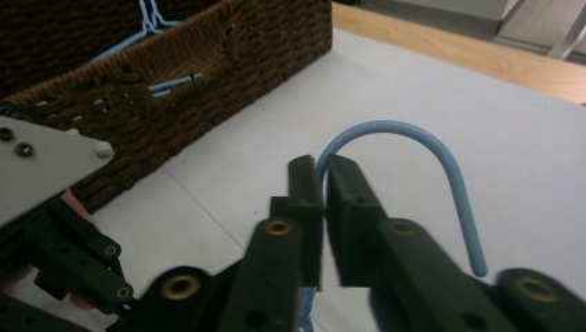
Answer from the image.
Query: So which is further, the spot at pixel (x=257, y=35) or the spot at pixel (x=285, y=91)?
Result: spot at pixel (x=285, y=91)
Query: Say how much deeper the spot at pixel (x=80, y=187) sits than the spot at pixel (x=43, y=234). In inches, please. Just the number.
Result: 4.4
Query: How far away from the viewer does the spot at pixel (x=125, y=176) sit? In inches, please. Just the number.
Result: 10.7
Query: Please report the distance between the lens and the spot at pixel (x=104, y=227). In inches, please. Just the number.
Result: 10.1
